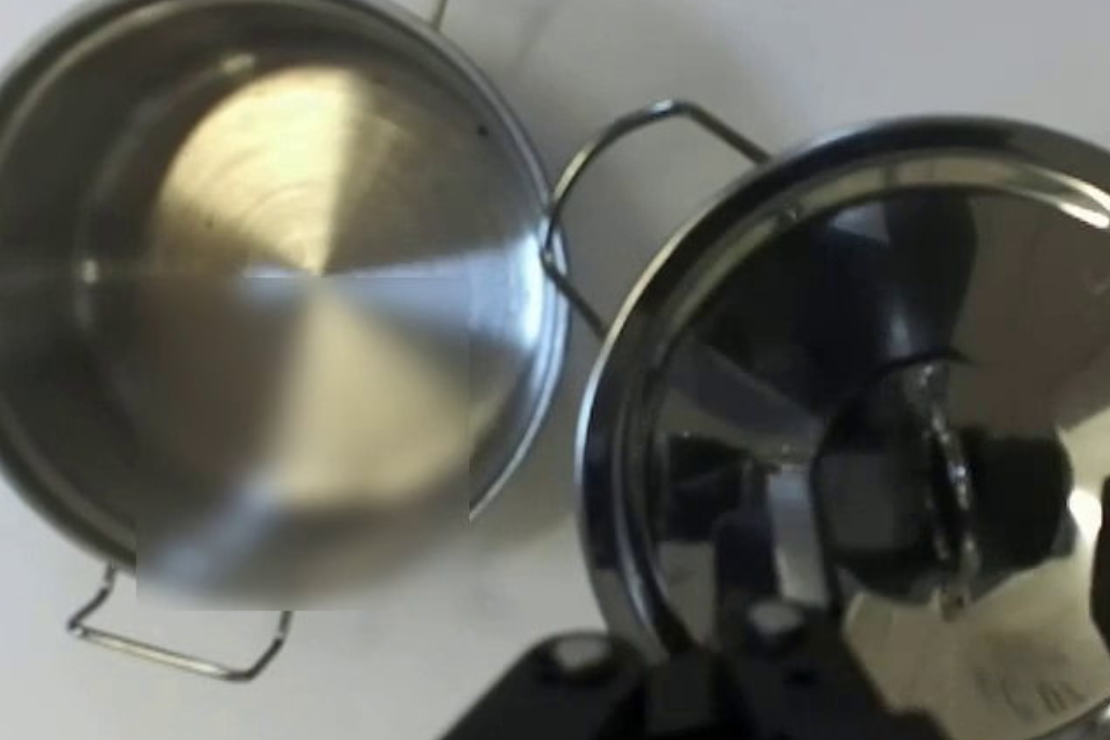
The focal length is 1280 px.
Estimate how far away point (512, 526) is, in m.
0.247
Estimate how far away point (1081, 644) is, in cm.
18.6
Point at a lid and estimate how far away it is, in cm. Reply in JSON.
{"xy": [946, 330], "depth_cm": 18.1}
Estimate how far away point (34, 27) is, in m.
0.233
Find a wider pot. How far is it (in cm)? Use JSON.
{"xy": [248, 304], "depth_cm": 23.7}
